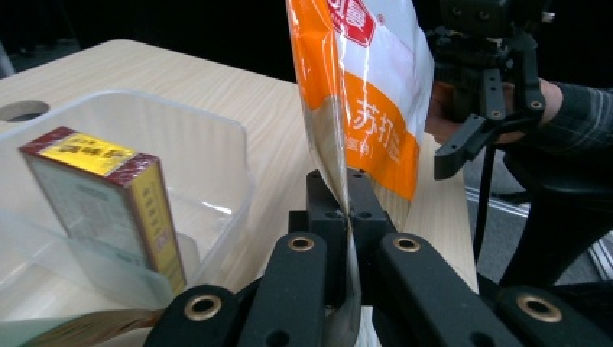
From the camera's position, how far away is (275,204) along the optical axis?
0.308 meters

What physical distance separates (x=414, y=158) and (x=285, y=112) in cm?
28.7

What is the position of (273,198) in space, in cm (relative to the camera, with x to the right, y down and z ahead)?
(-3.3, 2.5, 31.4)

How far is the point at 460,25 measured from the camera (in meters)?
0.226

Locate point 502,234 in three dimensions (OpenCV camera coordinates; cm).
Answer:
(73.9, 23.1, 117.8)

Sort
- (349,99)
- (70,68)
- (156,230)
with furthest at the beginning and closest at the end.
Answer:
(70,68)
(156,230)
(349,99)

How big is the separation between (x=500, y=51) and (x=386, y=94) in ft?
0.426

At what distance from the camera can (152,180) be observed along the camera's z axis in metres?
0.148

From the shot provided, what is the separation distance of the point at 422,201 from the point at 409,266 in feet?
0.966

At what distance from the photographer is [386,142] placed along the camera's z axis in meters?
0.144

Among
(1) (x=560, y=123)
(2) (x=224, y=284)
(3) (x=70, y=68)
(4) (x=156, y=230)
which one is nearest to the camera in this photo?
(4) (x=156, y=230)

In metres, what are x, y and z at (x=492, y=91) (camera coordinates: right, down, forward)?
(0.119, -0.052, 0.199)

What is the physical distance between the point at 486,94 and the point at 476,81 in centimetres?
2.3

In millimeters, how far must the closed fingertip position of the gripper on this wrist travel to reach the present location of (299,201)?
204

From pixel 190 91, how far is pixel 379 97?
1.214ft

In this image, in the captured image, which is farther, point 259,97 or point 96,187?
point 259,97

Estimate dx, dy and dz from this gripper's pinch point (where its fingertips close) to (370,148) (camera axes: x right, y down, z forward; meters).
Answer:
(0.018, -0.018, 0.020)

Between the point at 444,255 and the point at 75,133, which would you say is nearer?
the point at 75,133

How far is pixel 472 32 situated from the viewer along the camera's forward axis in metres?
0.224

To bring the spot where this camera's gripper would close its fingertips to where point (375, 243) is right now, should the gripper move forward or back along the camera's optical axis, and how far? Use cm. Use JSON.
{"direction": "back", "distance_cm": 3.3}

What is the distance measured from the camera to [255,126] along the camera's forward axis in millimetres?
401

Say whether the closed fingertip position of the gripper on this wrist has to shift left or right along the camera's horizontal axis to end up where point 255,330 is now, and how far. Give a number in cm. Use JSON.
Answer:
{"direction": "left", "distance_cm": 1.7}

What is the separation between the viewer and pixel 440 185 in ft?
1.196

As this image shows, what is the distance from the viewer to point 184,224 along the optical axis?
273 millimetres

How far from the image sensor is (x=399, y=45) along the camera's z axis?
0.144 meters

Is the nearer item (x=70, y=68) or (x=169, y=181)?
(x=169, y=181)

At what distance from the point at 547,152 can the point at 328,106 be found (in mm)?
333
